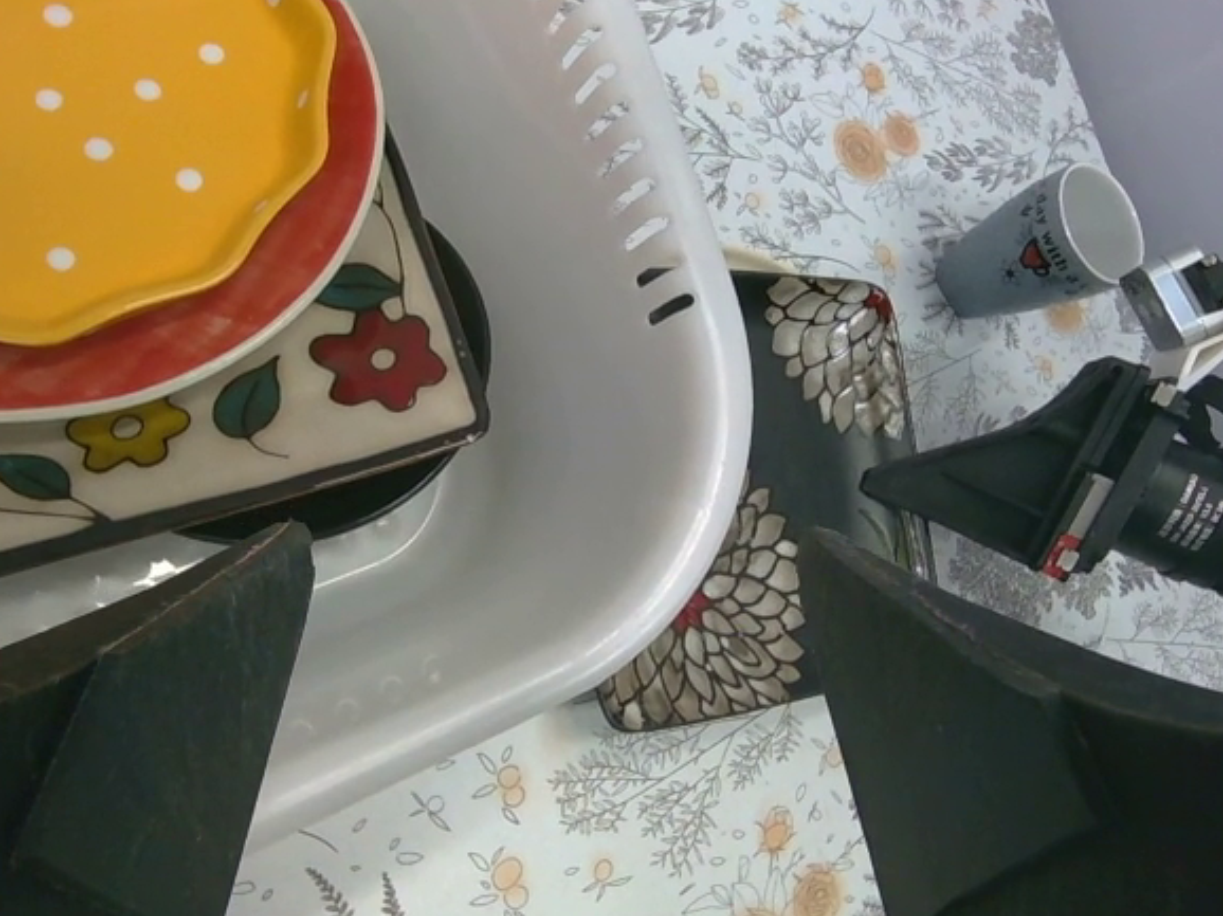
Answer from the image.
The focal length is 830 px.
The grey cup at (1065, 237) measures 61 mm across.
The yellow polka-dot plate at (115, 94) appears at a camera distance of 256 mm.
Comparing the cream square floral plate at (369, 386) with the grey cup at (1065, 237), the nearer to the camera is the cream square floral plate.
